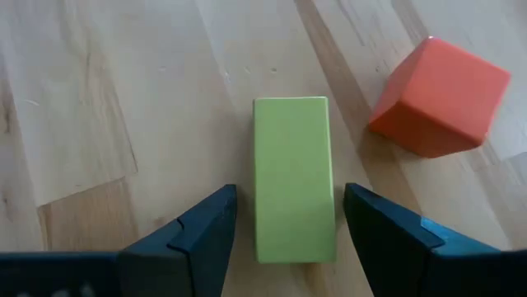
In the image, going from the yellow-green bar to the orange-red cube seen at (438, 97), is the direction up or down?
up
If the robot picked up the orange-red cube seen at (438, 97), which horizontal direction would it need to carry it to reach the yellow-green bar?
left
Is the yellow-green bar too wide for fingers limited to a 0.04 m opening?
no
